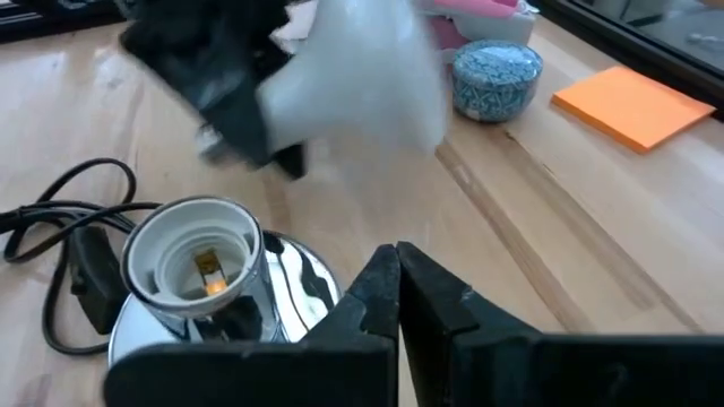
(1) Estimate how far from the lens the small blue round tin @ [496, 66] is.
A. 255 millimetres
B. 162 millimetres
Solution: A.
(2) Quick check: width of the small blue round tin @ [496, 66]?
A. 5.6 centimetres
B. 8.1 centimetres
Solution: A.
